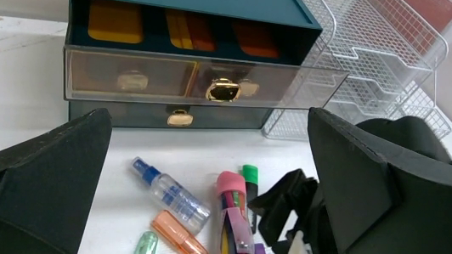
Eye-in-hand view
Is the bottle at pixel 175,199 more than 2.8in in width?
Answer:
No
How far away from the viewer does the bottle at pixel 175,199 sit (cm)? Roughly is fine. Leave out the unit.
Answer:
44
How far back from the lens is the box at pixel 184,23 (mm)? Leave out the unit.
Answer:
508
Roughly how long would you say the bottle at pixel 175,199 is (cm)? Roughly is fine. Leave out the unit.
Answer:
13
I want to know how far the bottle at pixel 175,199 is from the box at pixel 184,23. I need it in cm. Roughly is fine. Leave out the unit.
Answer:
25
